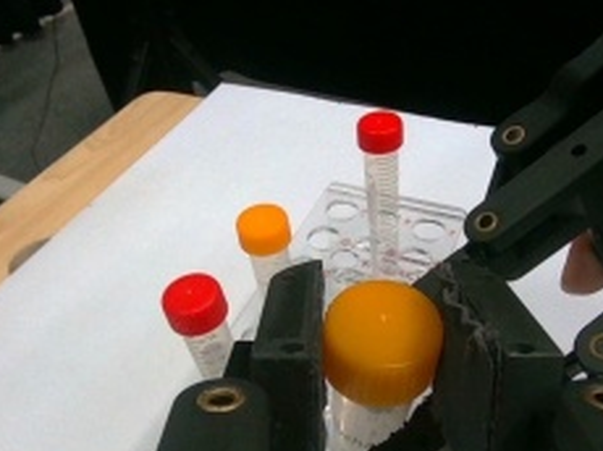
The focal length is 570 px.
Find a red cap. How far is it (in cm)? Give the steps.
Location: (195, 302)
Endpoints: (181, 277), (208, 331)
Size in pixels = √((208 − 181)² + (331 − 277)²) = 60 px
Real size ≈ 2.2 cm
Distance from the camera = focal length × real size ÷ size in pixels = 570 × 2.2 ÷ 60 = 20.9 cm
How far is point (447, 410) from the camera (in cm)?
8.6
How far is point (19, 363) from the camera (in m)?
0.340
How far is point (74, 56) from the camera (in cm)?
207.9
